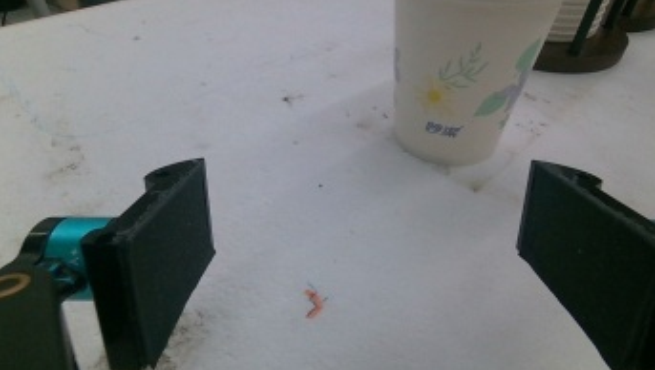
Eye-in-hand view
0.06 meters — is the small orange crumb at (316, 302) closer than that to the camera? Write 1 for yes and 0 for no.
0

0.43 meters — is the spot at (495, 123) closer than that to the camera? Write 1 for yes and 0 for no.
1

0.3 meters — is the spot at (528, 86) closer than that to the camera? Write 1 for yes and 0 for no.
1

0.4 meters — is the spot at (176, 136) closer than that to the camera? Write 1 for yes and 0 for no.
1

